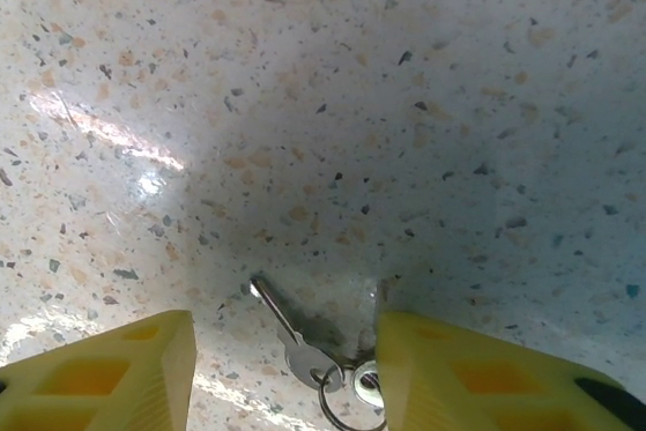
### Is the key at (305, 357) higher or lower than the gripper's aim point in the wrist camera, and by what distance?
Down by 0.5 in.

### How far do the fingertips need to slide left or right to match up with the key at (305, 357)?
Right by 0.2 in.

